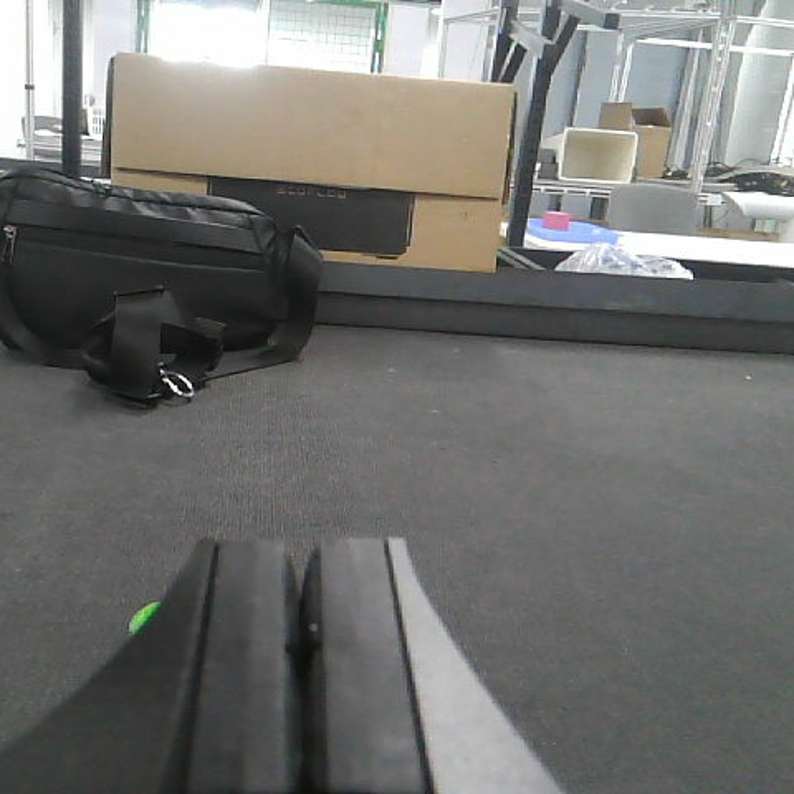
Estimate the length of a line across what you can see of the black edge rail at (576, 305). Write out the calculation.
Real size ≈ 7.8 cm
Edge pixels: (575, 341), (578, 275)
Apparent size = √((578 − 575)² + (341 − 275)²) = 66 px
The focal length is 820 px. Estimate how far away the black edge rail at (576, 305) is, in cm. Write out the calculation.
Distance = focal length × real size / apparent size = 820 × 7.8 / 66 = 96.9 cm
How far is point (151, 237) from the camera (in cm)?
78.0
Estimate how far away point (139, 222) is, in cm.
77.8
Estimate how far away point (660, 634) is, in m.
0.41
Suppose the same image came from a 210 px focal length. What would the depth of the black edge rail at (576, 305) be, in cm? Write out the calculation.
Distance = focal length × real size / apparent size = 210 × 7.8 / 66 = 24.8 cm
